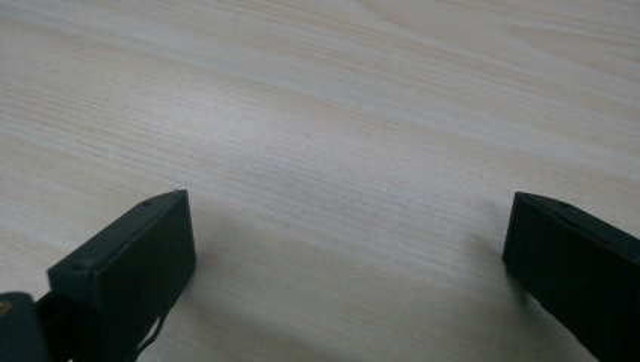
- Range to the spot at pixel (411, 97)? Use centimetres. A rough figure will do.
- 13 centimetres.
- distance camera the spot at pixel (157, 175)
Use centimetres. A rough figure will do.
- Somewhere near 11 centimetres.
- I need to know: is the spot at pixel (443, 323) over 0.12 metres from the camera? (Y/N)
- N
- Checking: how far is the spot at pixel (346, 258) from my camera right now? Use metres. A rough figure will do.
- It's roughly 0.10 metres from the lens.
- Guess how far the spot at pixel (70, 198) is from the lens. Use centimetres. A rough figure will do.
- It's 11 centimetres away.
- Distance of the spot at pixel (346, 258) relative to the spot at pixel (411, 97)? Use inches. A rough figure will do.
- Estimated: 3 inches.
